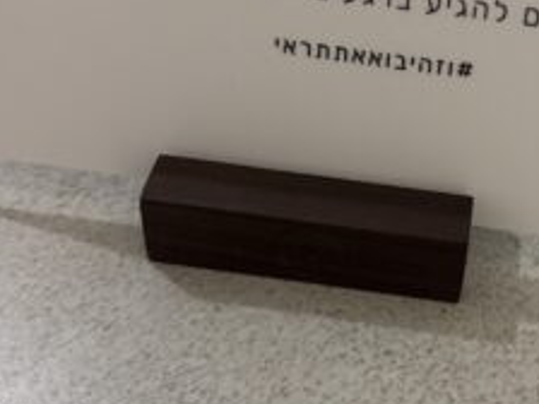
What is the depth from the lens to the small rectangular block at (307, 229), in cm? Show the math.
Edges: (140, 205), (468, 251)
Real size across the view ≈ 5.9 cm
Size in pixels = √((468 - 140)² + (251 - 205)²) = 331 px
Focal length ≈ 900 px
Distance = focal length × real size / size in pixels = 900 × 5.9 / 331 = 16.0 cm
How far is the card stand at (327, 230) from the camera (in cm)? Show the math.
Edges: (140, 205), (468, 250)
Real size across the view ≈ 5.9 cm
Size in pixels = √((468 - 140)² + (250 - 205)²) = 331 px
Distance = focal length × real size / size in pixels = 900 × 5.9 / 331 = 16.0 cm
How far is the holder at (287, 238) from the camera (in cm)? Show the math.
Edges: (140, 205), (468, 250)
Real size across the view ≈ 5.9 cm
Size in pixels = √((468 - 140)² + (250 - 205)²) = 331 px
Distance = focal length × real size / size in pixels = 900 × 5.9 / 331 = 16.0 cm
